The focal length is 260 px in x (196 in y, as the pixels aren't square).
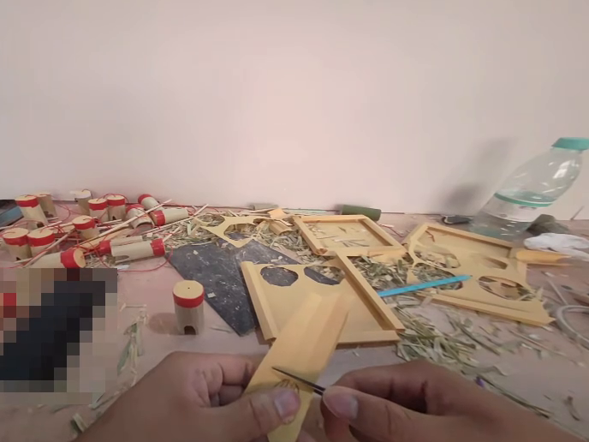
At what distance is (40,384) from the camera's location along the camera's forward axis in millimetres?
183

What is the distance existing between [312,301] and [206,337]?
141mm

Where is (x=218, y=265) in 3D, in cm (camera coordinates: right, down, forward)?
(-10.7, 8.4, 36.7)

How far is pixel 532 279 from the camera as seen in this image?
487 millimetres

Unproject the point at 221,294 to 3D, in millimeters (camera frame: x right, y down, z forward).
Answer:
(-88, 120, 320)

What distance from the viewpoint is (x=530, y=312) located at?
0.408 m

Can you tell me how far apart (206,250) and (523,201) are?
0.496 meters

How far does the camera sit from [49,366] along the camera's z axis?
19.6cm

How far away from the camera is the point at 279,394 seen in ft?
0.579

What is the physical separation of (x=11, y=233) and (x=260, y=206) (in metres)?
0.419

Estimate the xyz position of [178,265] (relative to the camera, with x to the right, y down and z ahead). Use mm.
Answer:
(-161, 85, 352)

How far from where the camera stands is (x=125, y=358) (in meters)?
0.224

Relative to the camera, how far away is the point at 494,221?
58.8 centimetres

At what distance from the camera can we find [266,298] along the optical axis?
1.038 feet

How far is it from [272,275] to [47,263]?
301mm

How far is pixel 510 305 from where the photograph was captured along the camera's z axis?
1.359ft

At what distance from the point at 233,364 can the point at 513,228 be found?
1.871 ft

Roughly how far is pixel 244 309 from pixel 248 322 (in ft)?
0.065
